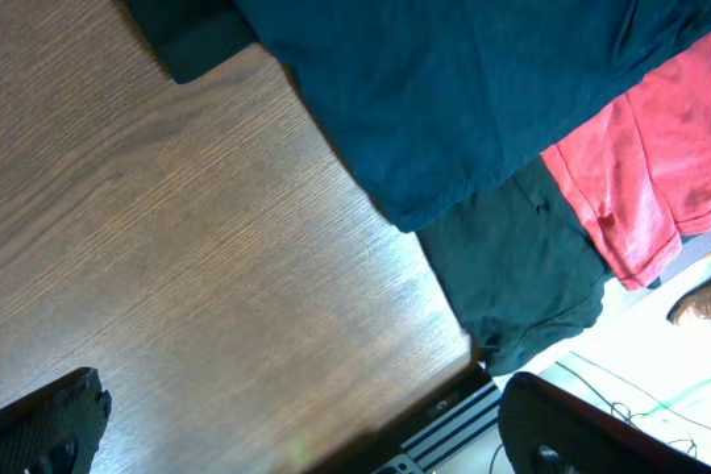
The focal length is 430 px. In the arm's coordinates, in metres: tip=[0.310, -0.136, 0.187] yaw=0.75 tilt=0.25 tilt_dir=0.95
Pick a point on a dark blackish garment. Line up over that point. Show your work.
Dark blackish garment: pixel (523, 274)
Spot straight below the gripper: (229, 178)
Gap right in the picture: about 0.227 m
Gap up in the picture: about -0.087 m
Picture right, in the arm's axes = (cos(yaw), sin(yaw)) = (cos(0.75), sin(0.75)) = (0.732, 0.682)
Picture up, in the arm's axes = (-sin(yaw), cos(yaw)) = (-0.682, 0.732)
Move = gap right * picture right + gap up * picture up = 0.227 * (0.732, 0.682) + (-0.087) * (-0.682, 0.732) = (0.225, 0.091) m
New position = tip + move = (0.310, -0.136) + (0.225, 0.091) = (0.535, -0.045) m
Distance to move = sqrt(0.225^2 + 0.091^2) = 0.243 m
Lined up already (within 0.02 m)? 0.243 >= 0.02, so no
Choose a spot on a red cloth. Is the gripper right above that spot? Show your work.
Red cloth: pixel (637, 165)
Spot straight below the gripper: (229, 178)
Gap right in the picture: about 0.299 m
Gap up in the picture: about 0.000 m
Picture right, in the arm's axes = (cos(yaw), sin(yaw)) = (cos(0.75), sin(0.75)) = (0.732, 0.682)
Picture up, in the arm's axes = (-sin(yaw), cos(yaw)) = (-0.682, 0.732)
Move = gap right * picture right + gap up * picture up = 0.299 * (0.732, 0.682) + 0.000 * (-0.682, 0.732) = (0.219, 0.204) m
New position = tip + move = (0.310, -0.136) + (0.219, 0.204) = (0.529, 0.068) m
Distance to move = sqrt(0.219^2 + 0.204^2) = 0.299 m
Lined up (within 0.02 m)? 0.299 >= 0.02, so no
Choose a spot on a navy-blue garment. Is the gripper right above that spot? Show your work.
Navy-blue garment: pixel (450, 84)
Spot straight below the gripper: (229, 178)
Gap right in the picture: about 0.135 m
Gap up in the picture: about 0.057 m
Picture right, in the arm's axes = (cos(yaw), sin(yaw)) = (cos(0.75), sin(0.75)) = (0.732, 0.682)
Picture up, in the arm's axes = (-sin(yaw), cos(yaw)) = (-0.682, 0.732)
Move = gap right * picture right + gap up * picture up = 0.135 * (0.732, 0.682) + 0.057 * (-0.682, 0.732) = (0.060, 0.134) m
New position = tip + move = (0.310, -0.136) + (0.060, 0.134) = (0.370, -0.002) m
Distance to move = sqrt(0.060^2 + 0.134^2) = 0.147 m
Lined up (within 0.02 m)? 0.147 >= 0.02, so no
